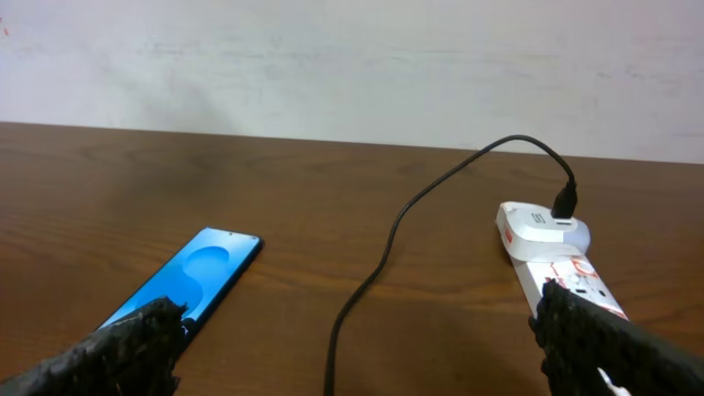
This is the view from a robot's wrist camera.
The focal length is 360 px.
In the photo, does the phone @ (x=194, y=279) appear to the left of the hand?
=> Yes
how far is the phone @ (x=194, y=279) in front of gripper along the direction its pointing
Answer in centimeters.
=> 18.8
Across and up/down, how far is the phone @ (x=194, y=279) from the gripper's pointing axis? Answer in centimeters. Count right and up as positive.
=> -14.1, -13.1
